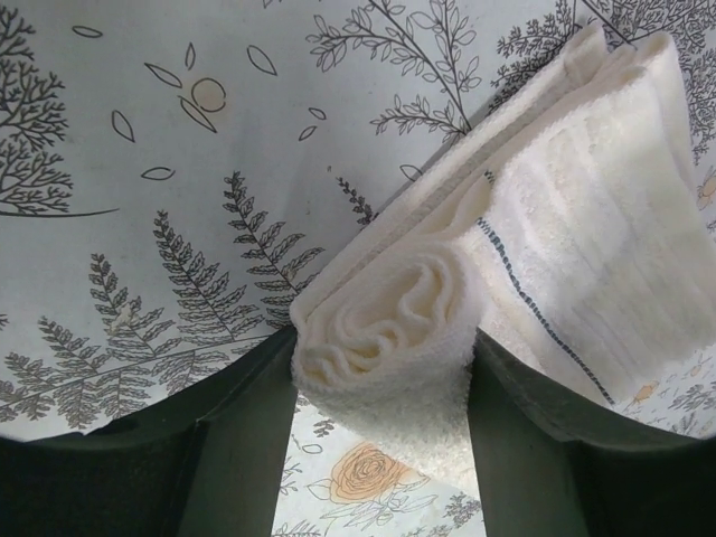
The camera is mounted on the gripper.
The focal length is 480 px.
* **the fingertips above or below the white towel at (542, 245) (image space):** below
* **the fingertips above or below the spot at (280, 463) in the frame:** above
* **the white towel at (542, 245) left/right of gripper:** right
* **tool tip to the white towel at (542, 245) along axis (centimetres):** 3.1
